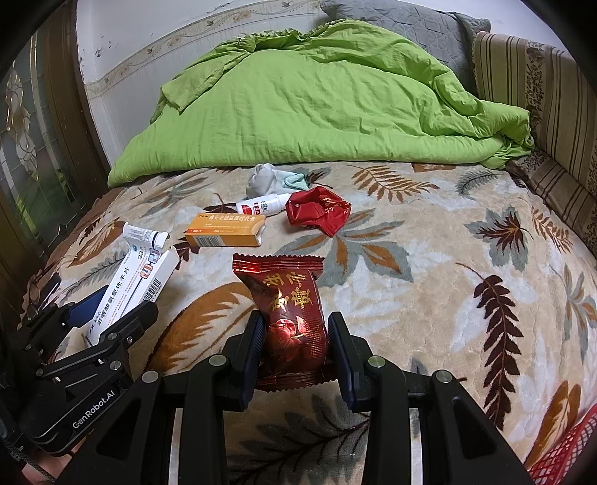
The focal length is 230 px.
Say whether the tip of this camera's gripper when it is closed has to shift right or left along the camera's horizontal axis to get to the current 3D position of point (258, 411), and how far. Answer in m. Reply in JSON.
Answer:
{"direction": "left", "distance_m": 0.027}

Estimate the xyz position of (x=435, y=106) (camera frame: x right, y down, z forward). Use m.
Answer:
(0.374, -0.401, 0.424)

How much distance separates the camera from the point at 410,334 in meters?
0.165

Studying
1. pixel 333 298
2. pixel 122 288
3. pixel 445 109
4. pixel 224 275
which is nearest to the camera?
pixel 122 288

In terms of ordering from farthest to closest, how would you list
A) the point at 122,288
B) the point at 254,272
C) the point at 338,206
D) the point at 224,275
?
the point at 338,206 > the point at 224,275 > the point at 122,288 > the point at 254,272

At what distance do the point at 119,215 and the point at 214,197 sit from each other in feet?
0.841

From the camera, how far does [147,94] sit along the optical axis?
0.655 meters

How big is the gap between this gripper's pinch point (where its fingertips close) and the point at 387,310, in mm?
101

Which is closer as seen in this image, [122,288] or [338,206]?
[122,288]

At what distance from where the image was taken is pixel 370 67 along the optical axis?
0.464 metres

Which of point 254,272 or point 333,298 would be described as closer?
point 254,272

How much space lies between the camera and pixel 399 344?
161mm

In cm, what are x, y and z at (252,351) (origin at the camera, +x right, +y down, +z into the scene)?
(-1.7, 3.8, 8.5)

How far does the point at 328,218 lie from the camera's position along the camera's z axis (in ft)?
0.931

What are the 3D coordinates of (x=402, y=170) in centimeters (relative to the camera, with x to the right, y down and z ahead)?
(21.5, -17.3, 39.7)

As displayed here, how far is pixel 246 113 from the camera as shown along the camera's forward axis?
0.454 meters

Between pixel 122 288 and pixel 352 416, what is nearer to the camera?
pixel 352 416

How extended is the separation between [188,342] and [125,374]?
0.101 meters

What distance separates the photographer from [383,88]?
1.462ft

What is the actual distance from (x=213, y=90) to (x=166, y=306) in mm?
562

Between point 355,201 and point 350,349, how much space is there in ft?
0.920

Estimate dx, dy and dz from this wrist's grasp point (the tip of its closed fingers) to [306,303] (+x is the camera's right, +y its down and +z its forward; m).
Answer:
(0.005, -0.015, -0.026)

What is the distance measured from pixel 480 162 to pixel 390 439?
66.6 centimetres

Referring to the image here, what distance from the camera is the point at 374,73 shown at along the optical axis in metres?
0.450

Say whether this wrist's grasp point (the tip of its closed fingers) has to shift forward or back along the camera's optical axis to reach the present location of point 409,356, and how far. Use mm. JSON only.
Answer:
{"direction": "forward", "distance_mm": 22}

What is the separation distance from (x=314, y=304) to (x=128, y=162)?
2.250ft

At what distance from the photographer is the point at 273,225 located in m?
0.308
